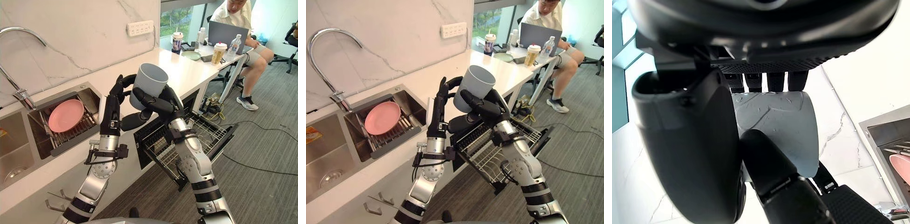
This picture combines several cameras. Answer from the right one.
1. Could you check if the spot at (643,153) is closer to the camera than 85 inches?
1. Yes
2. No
1
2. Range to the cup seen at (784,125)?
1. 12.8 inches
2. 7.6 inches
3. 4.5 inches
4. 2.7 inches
3
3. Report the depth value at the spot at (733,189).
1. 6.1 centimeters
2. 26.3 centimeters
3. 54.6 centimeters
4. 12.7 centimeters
1
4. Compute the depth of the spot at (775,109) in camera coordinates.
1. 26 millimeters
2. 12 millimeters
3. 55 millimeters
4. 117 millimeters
4
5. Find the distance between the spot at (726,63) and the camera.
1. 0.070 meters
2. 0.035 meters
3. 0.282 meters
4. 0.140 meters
1
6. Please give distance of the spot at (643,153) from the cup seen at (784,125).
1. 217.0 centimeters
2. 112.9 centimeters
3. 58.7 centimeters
2
